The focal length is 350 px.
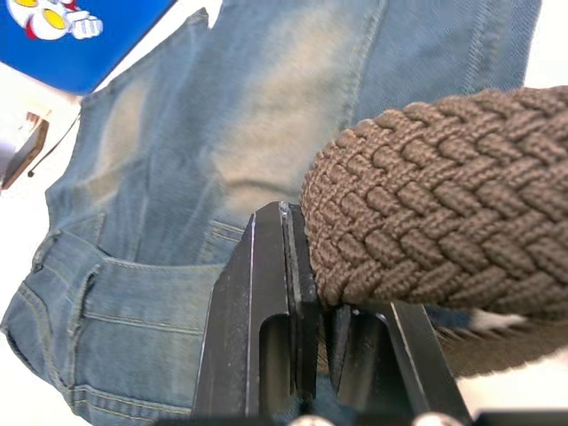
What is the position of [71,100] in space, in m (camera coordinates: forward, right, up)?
(0.644, -0.393, 0.204)

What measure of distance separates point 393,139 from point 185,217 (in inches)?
8.91

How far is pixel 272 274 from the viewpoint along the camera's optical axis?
64 millimetres

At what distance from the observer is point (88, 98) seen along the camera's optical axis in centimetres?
57.1

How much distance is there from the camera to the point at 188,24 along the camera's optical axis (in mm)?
414

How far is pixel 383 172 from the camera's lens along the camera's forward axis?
61 millimetres

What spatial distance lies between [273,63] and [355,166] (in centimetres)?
24.5

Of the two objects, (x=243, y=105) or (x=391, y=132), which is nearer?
(x=391, y=132)

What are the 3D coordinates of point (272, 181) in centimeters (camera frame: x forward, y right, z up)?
(23.5, -0.8, 1.9)

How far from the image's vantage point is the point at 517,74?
16.5 cm

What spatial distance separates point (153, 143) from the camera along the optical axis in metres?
0.356

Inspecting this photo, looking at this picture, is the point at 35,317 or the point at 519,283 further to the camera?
the point at 35,317

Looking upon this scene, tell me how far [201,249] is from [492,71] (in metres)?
0.198

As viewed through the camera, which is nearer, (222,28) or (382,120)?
(382,120)

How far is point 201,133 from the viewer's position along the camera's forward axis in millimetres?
304

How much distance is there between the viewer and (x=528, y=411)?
4.7cm

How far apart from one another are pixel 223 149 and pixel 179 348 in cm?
14.8
